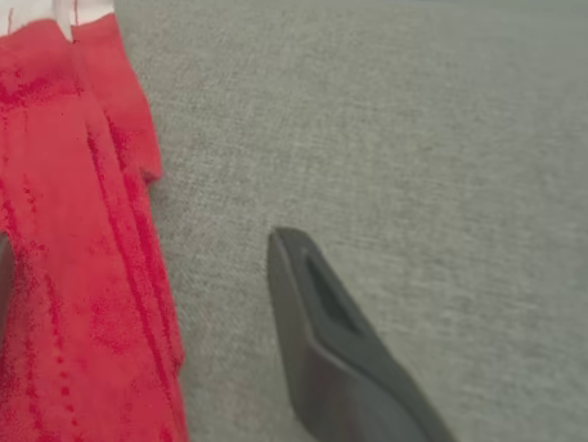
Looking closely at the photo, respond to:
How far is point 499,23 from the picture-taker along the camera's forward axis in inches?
8.24

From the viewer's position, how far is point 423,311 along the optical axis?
4.85 inches

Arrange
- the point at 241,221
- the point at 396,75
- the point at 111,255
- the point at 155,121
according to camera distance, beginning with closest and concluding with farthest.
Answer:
1. the point at 111,255
2. the point at 241,221
3. the point at 155,121
4. the point at 396,75

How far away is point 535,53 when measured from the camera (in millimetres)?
197

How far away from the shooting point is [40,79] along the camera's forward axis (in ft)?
0.449

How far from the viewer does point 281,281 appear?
0.104m

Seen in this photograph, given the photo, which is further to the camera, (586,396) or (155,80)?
(155,80)

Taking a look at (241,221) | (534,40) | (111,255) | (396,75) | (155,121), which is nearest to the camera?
(111,255)

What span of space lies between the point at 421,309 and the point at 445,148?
0.049 m

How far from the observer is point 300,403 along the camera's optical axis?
0.094m

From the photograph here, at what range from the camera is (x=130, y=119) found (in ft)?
0.451

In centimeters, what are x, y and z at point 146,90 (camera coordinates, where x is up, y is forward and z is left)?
(3.4, 16.2, 3.8)

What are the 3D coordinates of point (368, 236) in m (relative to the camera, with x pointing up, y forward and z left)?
(-0.003, 0.134, -0.014)

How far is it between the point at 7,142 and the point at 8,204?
20 millimetres

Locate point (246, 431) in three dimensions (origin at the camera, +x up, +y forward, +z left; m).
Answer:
(-0.033, 0.102, 0.008)

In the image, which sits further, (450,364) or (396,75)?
(396,75)

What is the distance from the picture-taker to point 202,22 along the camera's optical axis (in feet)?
0.630

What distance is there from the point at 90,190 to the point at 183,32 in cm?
8.7

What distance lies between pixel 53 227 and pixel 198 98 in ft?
0.214

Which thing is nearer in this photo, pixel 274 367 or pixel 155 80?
pixel 274 367

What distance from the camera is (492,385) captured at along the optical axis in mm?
115
